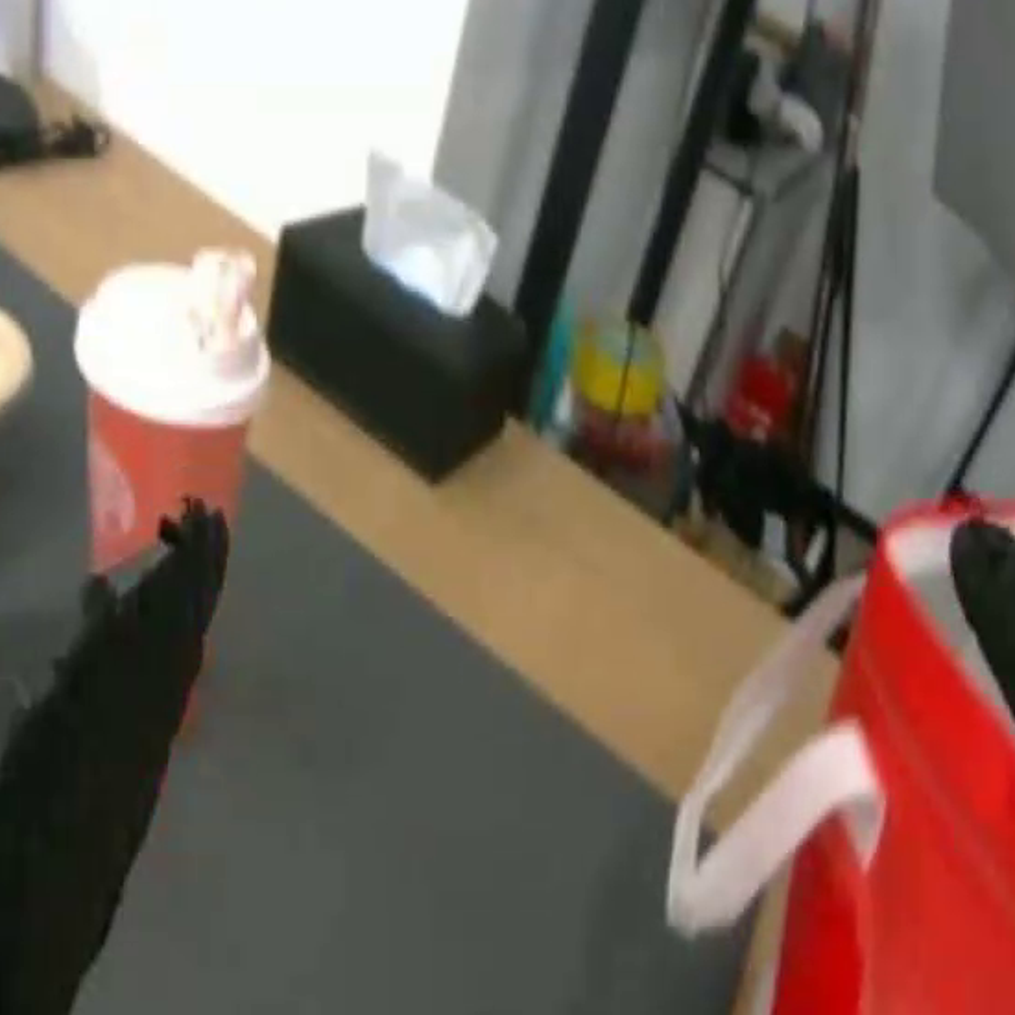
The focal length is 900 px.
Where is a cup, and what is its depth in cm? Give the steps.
Pixel: (168, 342)
Opposite edges: (89, 416), (258, 403)
Span in the image = √((258 − 89)² + (416 − 403)²) = 169 px
Real span ≈ 7.6 cm
Distance from the camera = focal length × real span ÷ span in the image = 900 × 7.6 ÷ 169 = 40.5 cm
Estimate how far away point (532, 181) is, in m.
1.022
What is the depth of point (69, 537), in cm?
58.0
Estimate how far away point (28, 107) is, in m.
0.867
